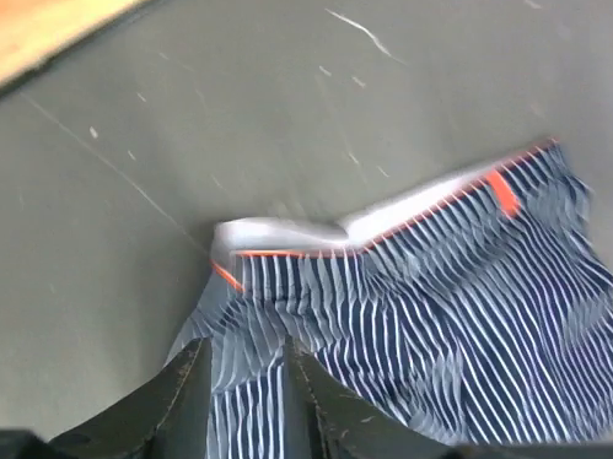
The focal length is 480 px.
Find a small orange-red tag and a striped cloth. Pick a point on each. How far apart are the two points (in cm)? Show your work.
Small orange-red tag: at (507, 199), depth ≈ 30.6 cm
Striped cloth: at (469, 322), depth ≈ 30.3 cm
Gap in the image plane ≈ 8.3 cm
Depth gap = 30.6 − 30.3 = 0.3 cm
Total distance = √(gap in the image plane² + depth gap²) = √(8.3² + 0.3²) = 8.3 cm
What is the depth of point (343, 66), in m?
0.267
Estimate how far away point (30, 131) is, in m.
0.231
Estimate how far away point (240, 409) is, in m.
0.275
